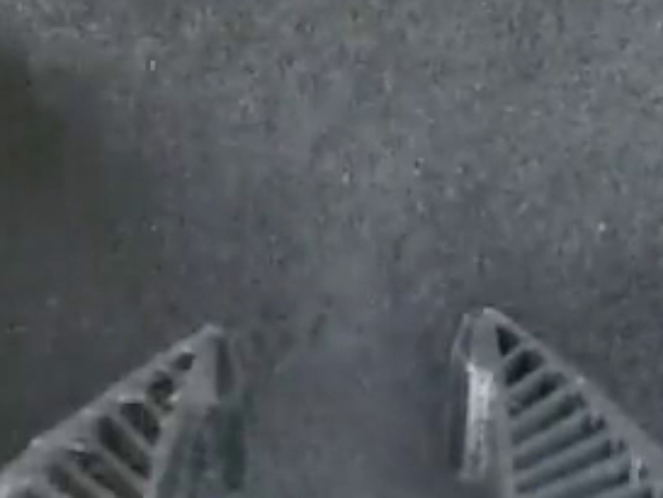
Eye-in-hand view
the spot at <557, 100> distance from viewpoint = 165 millimeters.
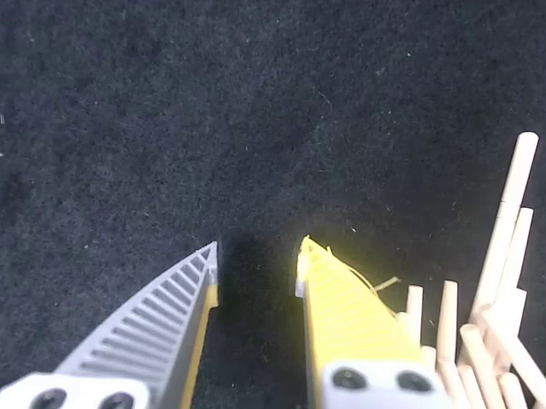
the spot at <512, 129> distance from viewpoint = 141 millimeters.
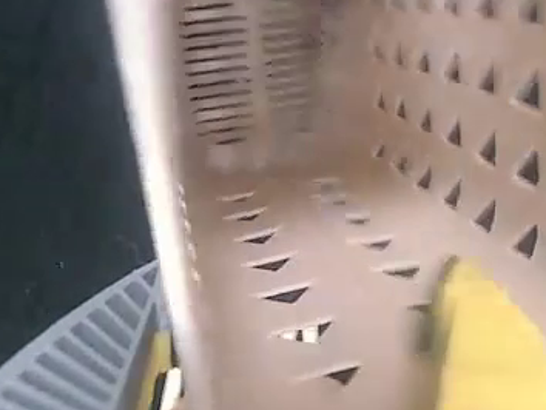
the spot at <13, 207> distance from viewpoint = 223 millimeters.
